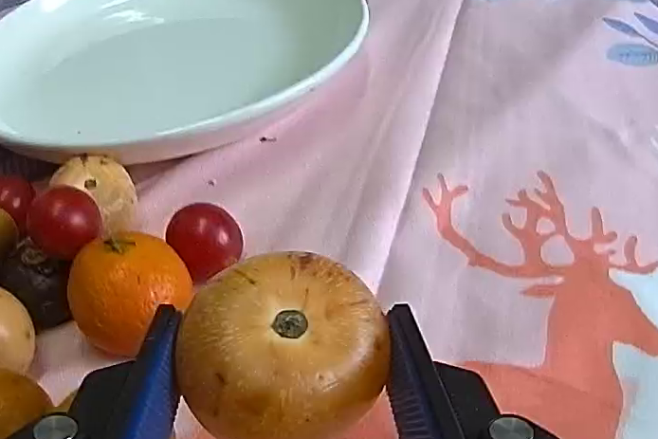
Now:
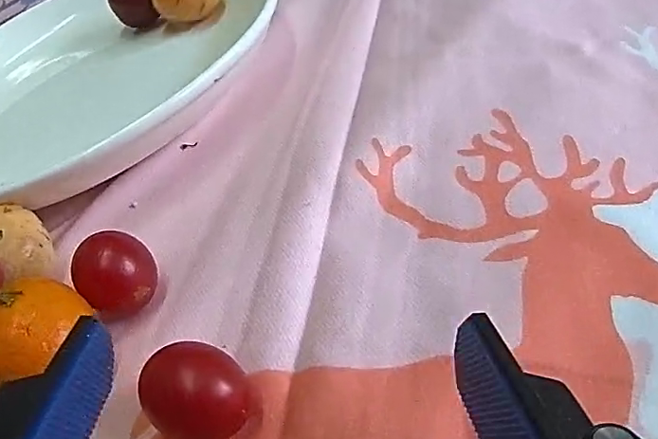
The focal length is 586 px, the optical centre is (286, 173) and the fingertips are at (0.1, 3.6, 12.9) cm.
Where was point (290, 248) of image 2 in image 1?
[363, 251]
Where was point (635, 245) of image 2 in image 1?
[637, 306]
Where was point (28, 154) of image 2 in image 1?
[112, 111]
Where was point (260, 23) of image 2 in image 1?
[354, 45]
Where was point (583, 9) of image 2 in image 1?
[625, 101]
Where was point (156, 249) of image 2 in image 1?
[243, 227]
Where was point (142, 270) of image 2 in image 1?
[233, 243]
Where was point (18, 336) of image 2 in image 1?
[127, 281]
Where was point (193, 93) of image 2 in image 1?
[290, 96]
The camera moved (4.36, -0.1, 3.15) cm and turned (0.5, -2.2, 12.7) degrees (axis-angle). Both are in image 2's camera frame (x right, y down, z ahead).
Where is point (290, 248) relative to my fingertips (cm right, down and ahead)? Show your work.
Same point in image 1: (363, 251)
Lens distortion: small
Without the rotation = (363, 251) rotated by (-0.5, 2.2, -12.7) degrees = (402, 235)
Parallax in x = 402 - 290 = 112 px
Pixels from centre = 402 - 286 = 116 px
Depth = (focal length * move right - pixels from centre * move ahead) / parallax = (586 * 4.36 - 116 * 3.15) / 112 = (2554.96 - 365.4) / 112 = 2189.56 / 112 = 19.5 cm
Right of the camera = (x - centre x) * depth / focal length = (290 - 286) * 19.5 / 586 = 0.1 cm
Down from the camera = (y - centre y) * depth / focal length = (248 - 173) * 19.5 / 586 = 2.5 cm
Offset = (right, down, depth) - fingertips = (0.1, 2.5, 19.5) - (0.1, 3.6, 12.9) = (0.0, -1.1, 6.6) cm
Between the fingers? no
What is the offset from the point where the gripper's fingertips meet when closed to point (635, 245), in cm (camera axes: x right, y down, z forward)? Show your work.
Same point in image 1: (637, 306)
Lens distortion: too large to triangulate
Estimated depth ≈ 15.2 cm
Right of the camera ≈ 10.5 cm
Down from the camera ≈ 2.1 cm
Offset = (right, down, depth) - fingertips = (10.5, 2.1, 15.2) - (0.1, 3.6, 12.9) = (10.4, -1.5, 2.3) cm
Between the fingers? no
